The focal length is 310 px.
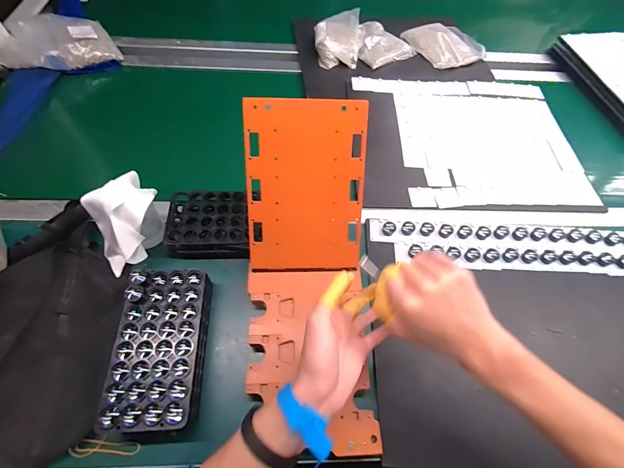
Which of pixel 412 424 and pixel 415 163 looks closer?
pixel 412 424

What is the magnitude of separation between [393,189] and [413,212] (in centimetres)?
6.2

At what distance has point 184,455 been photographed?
0.39 m

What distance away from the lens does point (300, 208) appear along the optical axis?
17.37 inches

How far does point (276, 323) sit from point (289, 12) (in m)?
2.01

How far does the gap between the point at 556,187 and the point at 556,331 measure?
298 millimetres

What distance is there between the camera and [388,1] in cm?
153.1

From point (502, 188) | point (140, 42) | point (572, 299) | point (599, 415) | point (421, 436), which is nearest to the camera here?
point (599, 415)

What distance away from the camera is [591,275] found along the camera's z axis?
1.732ft

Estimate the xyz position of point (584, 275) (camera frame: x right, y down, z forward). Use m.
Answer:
(0.457, 0.069, 0.526)

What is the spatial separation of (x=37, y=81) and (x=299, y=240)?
27.88 inches

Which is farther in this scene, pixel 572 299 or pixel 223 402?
pixel 572 299

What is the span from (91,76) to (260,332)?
0.75 m

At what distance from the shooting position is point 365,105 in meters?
0.40

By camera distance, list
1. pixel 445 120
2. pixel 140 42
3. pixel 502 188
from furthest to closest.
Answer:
1. pixel 140 42
2. pixel 445 120
3. pixel 502 188

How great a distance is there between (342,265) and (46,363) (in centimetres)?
42.4

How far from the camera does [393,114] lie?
2.240 ft

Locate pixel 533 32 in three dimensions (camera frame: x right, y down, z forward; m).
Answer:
(0.987, -0.900, 1.398)

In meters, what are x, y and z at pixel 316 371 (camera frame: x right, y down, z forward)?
(0.004, 0.127, 0.290)

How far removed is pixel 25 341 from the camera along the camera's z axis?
41.5 cm

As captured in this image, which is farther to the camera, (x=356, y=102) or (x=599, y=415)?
(x=356, y=102)

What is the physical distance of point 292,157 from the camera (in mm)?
420

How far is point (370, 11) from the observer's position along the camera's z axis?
161.0 centimetres
